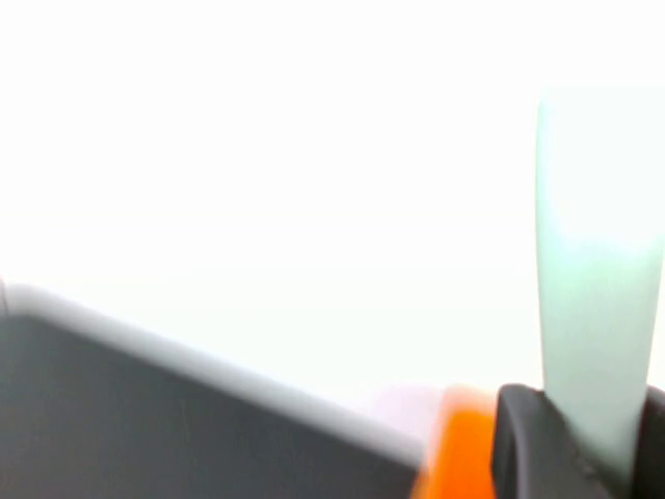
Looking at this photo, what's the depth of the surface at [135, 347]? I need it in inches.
21.4 inches
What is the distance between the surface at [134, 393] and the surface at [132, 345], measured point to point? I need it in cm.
5.6 centimeters
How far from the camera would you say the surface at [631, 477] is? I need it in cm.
11.2 centimeters
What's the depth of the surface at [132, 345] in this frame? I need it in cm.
54.7 centimeters
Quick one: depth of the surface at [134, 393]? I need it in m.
0.503 meters
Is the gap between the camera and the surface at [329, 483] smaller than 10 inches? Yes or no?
no
